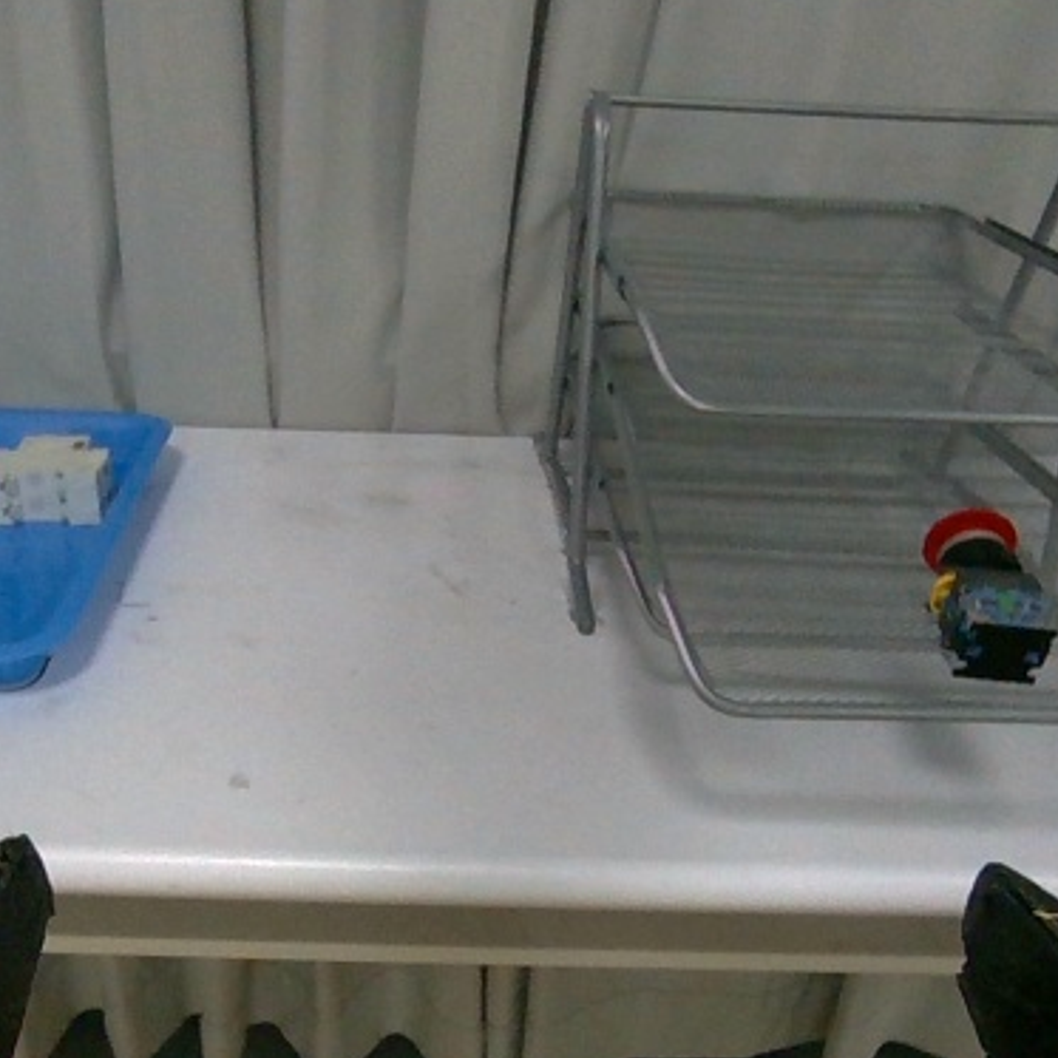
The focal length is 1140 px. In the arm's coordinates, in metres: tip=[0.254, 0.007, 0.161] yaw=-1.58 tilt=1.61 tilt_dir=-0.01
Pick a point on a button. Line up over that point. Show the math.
Button: pixel (979, 602)
Where the gripper would land: below the image
Gap right in the image ≈ 0.227 m
Gap up in the image ≈ 0.310 m
Image right, in the arm's axes = (cos(yaw), sin(yaw)) = (cos(-1.58), sin(-1.58)) = (-0.009, -1.000)
Image up, in the arm's axes = (-sin(yaw), cos(yaw)) = (1.000, -0.009)
Move = gap right · image right + gap up · image up = 0.227 · (-0.009, -1.000) + 0.310 · (1.000, -0.009) = (0.308, -0.230) m
Goal = tip + move = (0.254, 0.007) + (0.308, -0.230) = (0.562, -0.223) m
Distance to move = √(0.308² + (-0.230)²) = 0.384 m
Lined up already (within 0.02 m)? 0.384 ≥ 0.02, so no
